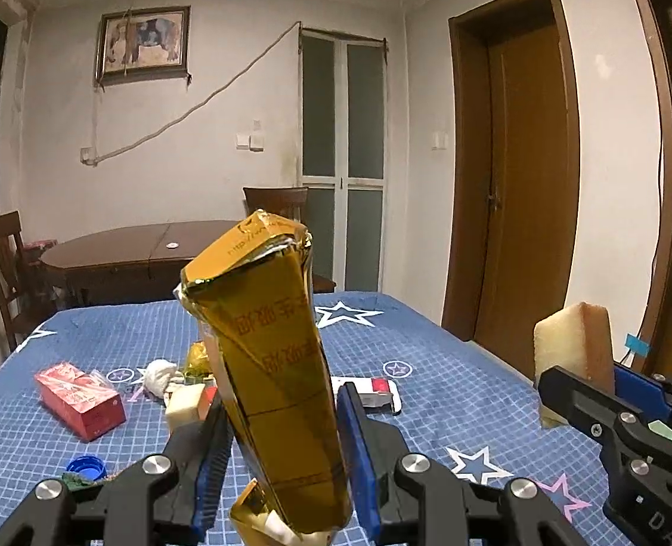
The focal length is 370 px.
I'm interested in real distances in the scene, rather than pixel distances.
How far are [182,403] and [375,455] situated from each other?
10.55 inches

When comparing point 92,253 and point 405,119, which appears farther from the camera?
point 405,119

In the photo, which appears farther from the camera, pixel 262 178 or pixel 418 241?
pixel 418 241

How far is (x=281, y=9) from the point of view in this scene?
2085 millimetres

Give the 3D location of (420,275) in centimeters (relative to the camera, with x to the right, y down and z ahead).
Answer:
(61.7, 1.5, 261.5)

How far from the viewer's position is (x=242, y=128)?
2.20 m

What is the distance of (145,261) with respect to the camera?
106.0cm

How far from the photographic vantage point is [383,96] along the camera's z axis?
8.312 ft

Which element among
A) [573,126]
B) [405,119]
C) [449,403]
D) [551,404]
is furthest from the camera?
[405,119]

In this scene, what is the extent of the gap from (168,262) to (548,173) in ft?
6.31

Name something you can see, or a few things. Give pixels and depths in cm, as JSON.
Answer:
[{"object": "blue bottle cap", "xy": [86, 467], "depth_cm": 24.1}, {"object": "table", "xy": [5, 487], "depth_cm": 18.2}, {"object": "white crumpled wad", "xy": [160, 375], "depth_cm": 37.3}, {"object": "red tissue pack", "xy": [79, 400], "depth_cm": 29.3}, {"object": "tall gold foil bag", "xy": [279, 391], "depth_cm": 7.6}]

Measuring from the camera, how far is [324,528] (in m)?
0.08

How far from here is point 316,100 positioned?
2378 millimetres

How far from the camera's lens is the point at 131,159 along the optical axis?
6.477 feet

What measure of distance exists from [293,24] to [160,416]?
8.644 ft

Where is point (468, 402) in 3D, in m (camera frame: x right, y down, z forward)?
(0.163, 0.150, 0.402)

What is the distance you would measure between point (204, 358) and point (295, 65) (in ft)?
7.78

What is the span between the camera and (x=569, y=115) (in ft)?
4.33
